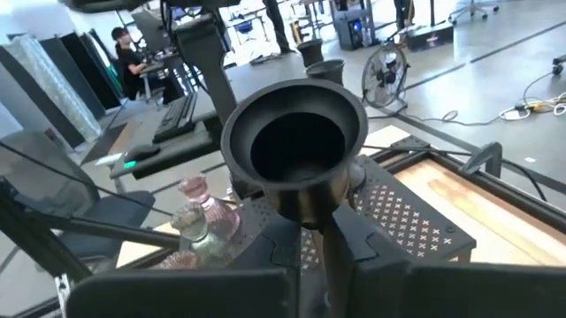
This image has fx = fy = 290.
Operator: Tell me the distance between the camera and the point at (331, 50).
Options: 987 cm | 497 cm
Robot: 497 cm
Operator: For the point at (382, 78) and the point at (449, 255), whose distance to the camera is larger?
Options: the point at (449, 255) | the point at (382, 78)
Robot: the point at (382, 78)
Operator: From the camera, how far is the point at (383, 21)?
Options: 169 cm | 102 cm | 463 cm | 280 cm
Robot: 463 cm
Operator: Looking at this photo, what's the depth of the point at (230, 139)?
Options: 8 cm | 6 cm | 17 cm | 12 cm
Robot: 8 cm
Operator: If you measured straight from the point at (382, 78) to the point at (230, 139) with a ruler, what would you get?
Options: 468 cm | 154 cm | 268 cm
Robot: 268 cm
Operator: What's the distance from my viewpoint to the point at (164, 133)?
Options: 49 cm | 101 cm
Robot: 101 cm
